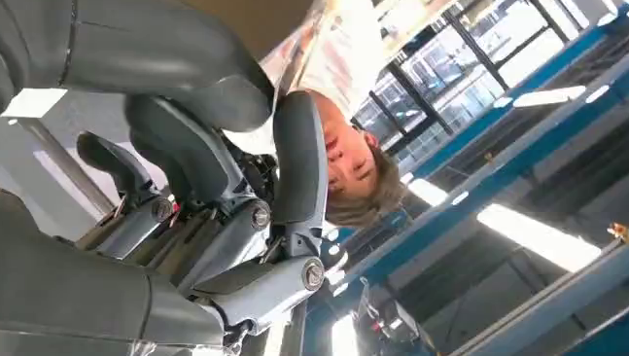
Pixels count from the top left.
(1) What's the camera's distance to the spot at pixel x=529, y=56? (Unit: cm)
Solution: 571.0
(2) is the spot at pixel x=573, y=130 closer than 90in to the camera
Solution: No
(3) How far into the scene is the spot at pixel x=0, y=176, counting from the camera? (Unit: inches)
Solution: 50.8
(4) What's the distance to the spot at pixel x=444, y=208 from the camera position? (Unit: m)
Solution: 4.116
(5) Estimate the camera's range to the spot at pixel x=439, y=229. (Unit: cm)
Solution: 418.9
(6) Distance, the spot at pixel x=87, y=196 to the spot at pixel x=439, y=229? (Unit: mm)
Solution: 3280
